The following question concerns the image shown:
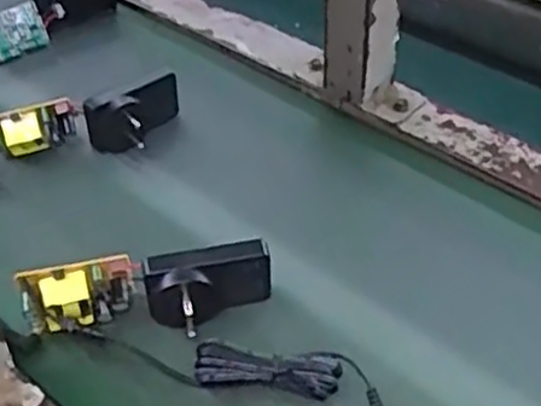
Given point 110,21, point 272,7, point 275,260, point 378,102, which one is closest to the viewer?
point 275,260

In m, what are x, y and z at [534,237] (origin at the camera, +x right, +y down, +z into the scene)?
(0.167, 0.022, 0.508)

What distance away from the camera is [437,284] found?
0.489 m

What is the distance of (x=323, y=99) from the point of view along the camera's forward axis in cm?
62.4

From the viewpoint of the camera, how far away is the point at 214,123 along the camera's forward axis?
0.601m

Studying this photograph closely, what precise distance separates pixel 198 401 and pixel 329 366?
0.072 m

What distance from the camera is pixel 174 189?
559 millimetres

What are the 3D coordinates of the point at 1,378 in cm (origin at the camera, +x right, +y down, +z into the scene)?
(-14.3, 9.3, 43.2)

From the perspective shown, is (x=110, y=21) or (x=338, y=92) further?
(x=110, y=21)

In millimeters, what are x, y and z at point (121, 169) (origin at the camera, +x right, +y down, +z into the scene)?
(-105, -23, 568)

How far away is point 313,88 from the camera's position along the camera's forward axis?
0.637m

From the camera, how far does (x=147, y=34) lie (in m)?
0.702

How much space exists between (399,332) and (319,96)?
0.744 ft

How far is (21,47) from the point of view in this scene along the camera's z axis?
699mm

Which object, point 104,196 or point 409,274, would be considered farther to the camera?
point 104,196

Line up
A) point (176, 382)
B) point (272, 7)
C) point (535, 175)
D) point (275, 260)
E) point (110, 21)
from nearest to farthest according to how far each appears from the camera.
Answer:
point (176, 382) → point (275, 260) → point (535, 175) → point (110, 21) → point (272, 7)

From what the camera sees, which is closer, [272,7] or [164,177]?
[164,177]

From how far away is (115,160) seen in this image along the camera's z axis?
580 mm

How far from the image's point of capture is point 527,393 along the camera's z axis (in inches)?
17.05

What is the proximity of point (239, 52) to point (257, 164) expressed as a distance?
5.73 inches

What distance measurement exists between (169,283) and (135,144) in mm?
168

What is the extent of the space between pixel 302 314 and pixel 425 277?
8.0 centimetres

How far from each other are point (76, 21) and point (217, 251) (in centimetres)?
38.4
